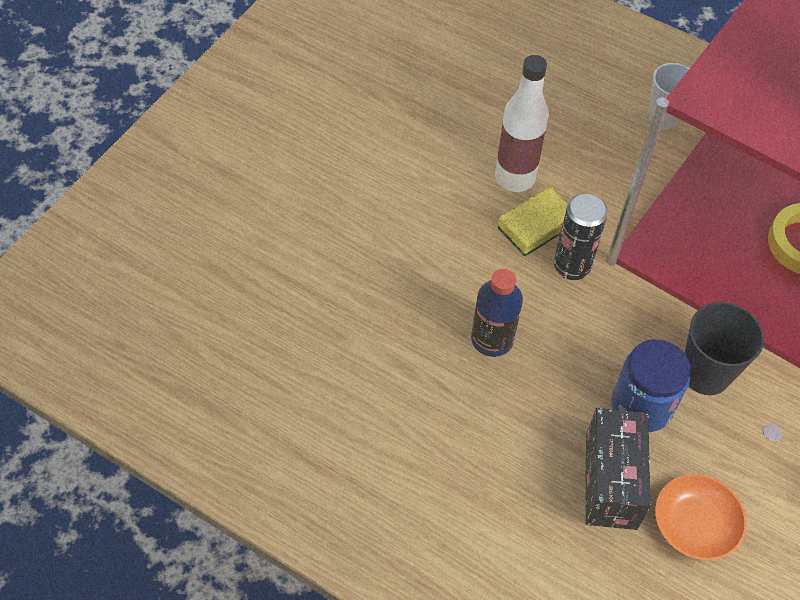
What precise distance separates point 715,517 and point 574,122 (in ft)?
2.103

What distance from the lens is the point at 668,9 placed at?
10.458 ft

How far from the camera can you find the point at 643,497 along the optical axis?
1.330 meters

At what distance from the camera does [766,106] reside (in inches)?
52.19

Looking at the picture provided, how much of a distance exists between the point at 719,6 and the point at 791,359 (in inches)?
76.57

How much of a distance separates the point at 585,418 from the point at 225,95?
0.735m

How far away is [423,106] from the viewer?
5.718 feet

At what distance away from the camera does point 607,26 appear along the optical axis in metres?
1.844

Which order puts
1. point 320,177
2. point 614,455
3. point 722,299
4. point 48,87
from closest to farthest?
point 614,455
point 722,299
point 320,177
point 48,87

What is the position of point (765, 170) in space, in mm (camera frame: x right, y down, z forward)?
(533, -189, 1678)

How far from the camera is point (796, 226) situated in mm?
1625

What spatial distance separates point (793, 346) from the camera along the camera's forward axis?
4.985ft

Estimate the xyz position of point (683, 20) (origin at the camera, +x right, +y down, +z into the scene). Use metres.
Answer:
(0.780, -0.769, 3.166)

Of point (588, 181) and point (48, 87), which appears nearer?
point (588, 181)

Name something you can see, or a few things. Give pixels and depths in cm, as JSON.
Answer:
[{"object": "cup", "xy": [722, 343], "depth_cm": 149.7}, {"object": "can", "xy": [580, 236], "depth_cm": 149.0}]

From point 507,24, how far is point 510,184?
336mm

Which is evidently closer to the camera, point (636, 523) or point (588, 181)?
point (636, 523)

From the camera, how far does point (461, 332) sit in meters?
1.531
